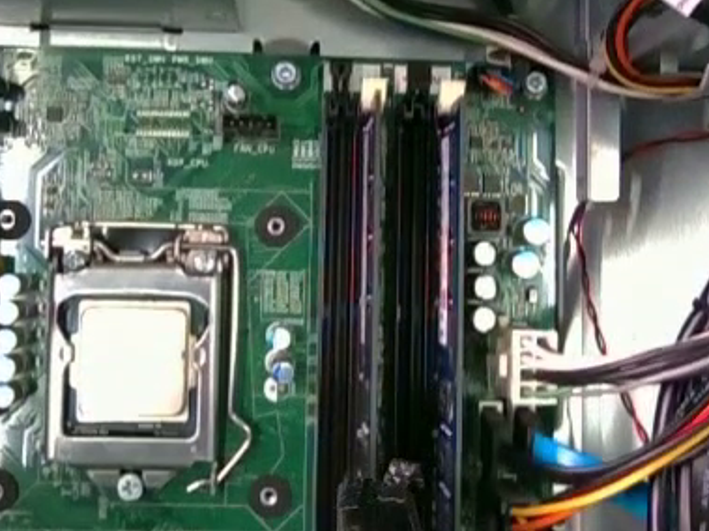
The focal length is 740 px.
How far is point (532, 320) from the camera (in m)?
0.21
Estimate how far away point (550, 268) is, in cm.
21.4
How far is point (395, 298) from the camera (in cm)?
20.7
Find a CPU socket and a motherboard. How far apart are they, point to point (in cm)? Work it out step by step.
CPU socket: pixel (143, 341), depth ≈ 20.2 cm
Motherboard: pixel (77, 344), depth ≈ 20.2 cm
Gap across the image ≈ 1.8 cm
Depth gap = 20.2 − 20.2 = 0.0 cm
Straight-line distance = √(gap across the image² + depth gap²) = √(1.8² + 0.0²) = 1.8 cm
